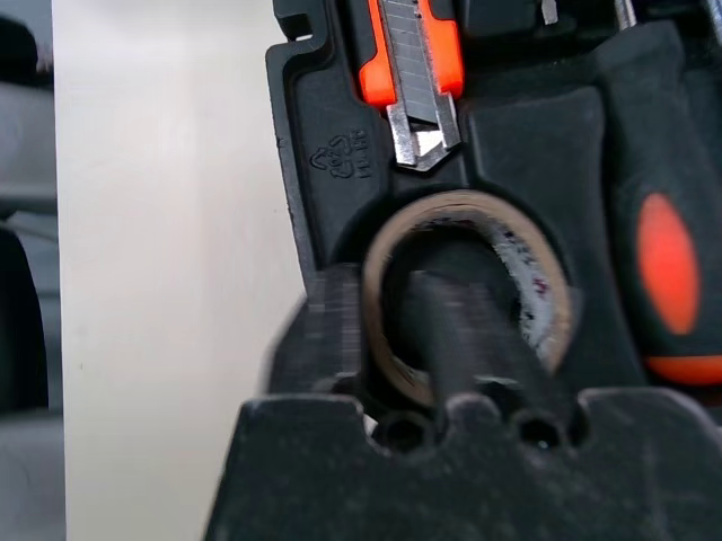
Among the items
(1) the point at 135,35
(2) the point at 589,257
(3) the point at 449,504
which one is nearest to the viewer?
(3) the point at 449,504

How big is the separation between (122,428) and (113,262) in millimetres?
50

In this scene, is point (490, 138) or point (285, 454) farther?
point (490, 138)

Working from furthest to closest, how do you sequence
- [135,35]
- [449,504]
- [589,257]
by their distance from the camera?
[135,35], [589,257], [449,504]

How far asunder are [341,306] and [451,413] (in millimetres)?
34

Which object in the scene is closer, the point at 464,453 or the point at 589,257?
the point at 464,453

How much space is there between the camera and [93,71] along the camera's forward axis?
148mm

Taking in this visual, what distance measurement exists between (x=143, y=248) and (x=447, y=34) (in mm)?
107

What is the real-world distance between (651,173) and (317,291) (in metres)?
0.09

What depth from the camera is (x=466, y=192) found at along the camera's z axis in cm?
10.9

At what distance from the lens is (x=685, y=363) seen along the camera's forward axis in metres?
0.10

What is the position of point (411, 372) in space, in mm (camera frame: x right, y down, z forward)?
(13, 25, 106)

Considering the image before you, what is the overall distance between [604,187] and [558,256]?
22mm

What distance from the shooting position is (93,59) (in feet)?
0.49

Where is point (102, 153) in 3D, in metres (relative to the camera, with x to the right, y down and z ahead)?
(-0.082, -0.037, 0.143)

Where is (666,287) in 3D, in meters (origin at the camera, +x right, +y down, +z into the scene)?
(0.072, 0.005, 0.102)

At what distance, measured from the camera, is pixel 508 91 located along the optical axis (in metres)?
0.12

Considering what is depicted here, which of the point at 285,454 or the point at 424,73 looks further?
the point at 424,73

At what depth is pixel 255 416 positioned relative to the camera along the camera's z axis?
0.197ft

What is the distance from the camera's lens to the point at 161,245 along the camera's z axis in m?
0.14

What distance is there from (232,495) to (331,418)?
0.050ft

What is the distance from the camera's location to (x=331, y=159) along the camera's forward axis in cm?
10.9

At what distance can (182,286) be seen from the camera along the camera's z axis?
0.13m
